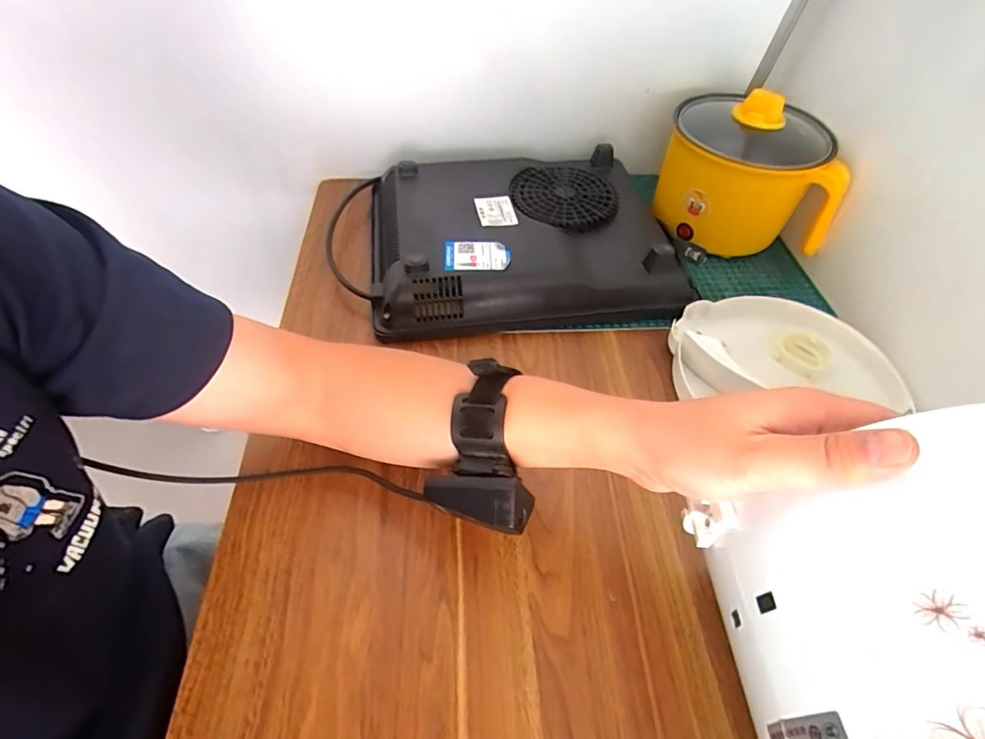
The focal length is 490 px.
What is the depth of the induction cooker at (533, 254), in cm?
56.3
